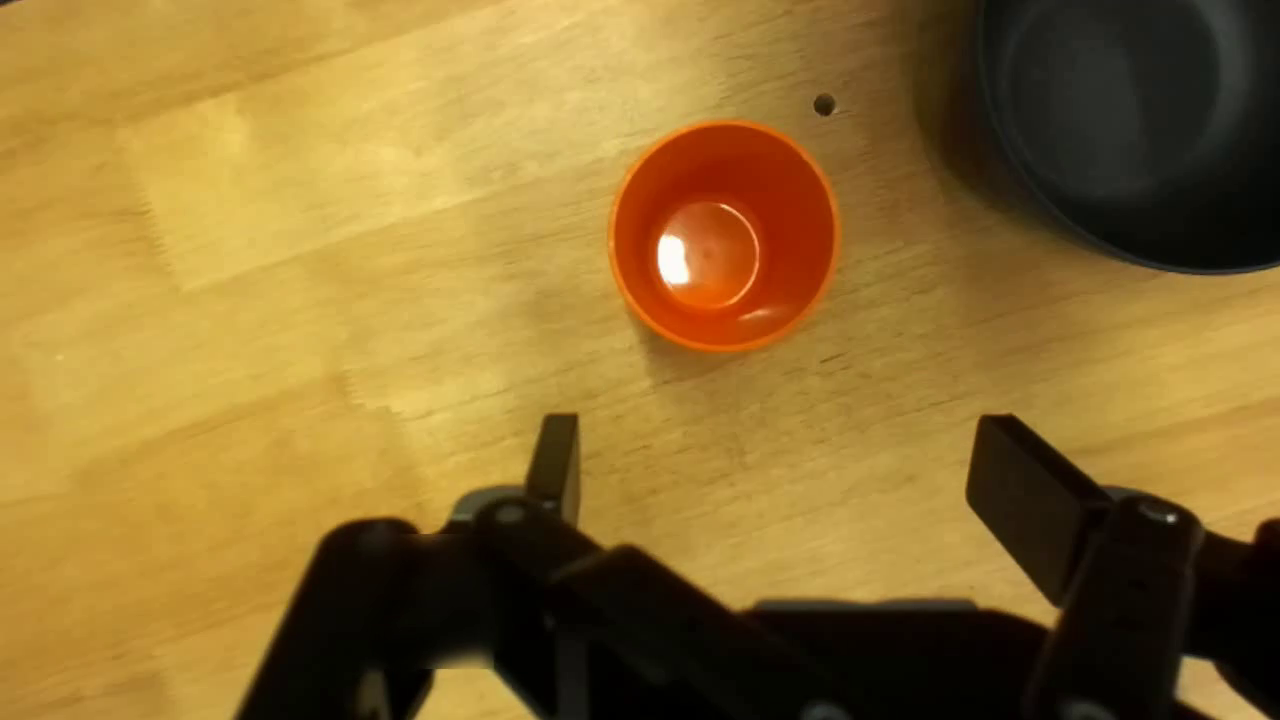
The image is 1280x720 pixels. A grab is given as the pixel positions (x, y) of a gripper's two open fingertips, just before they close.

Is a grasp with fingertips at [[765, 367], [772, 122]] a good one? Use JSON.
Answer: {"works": true}

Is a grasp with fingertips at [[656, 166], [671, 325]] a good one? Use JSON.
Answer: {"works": false, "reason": "too_narrow"}

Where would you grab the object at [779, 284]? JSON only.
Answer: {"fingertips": [[624, 163], [808, 324]]}

